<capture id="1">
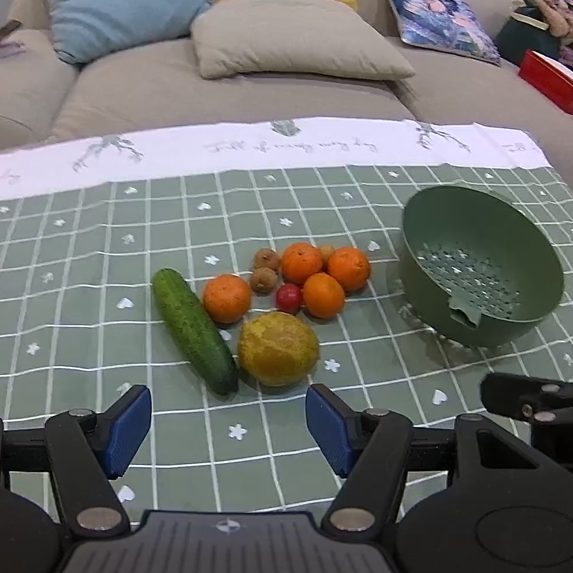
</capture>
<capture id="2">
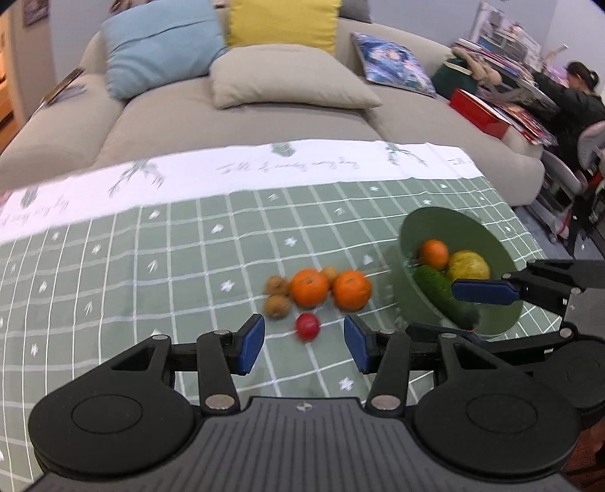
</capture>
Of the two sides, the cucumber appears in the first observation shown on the left.
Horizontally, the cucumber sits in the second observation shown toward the right.
